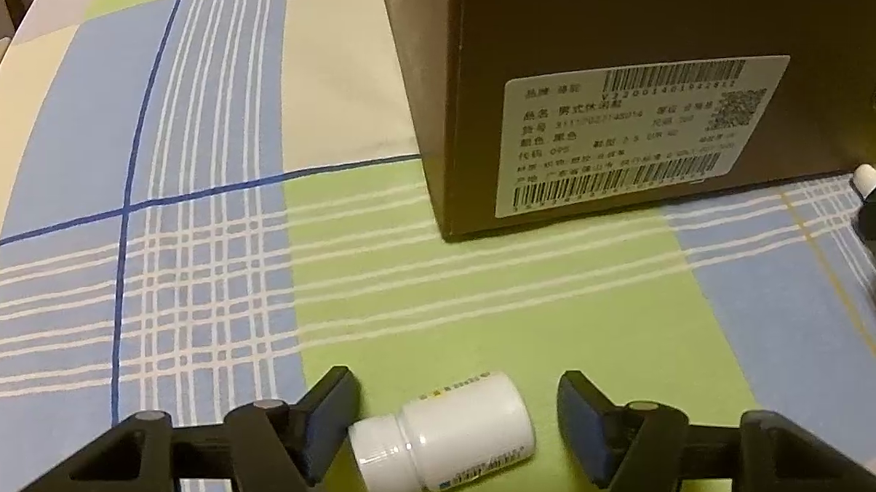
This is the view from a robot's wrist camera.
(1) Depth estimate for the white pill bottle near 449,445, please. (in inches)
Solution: ~5.2 in
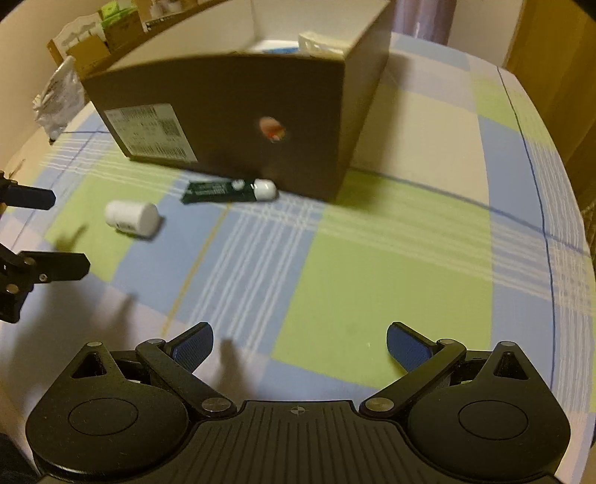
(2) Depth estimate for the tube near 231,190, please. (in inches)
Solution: ~8.3 in
